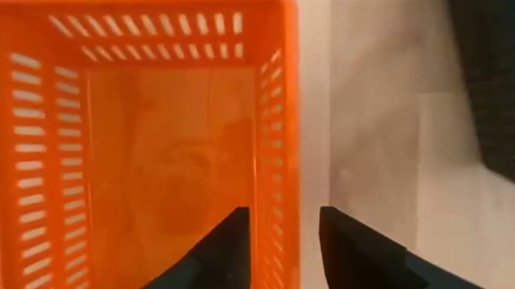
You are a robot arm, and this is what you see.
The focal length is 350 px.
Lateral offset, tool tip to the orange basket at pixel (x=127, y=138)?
7.5cm left
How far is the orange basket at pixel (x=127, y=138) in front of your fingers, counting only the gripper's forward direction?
7.5cm
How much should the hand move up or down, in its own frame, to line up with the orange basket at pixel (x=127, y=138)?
0.9cm up
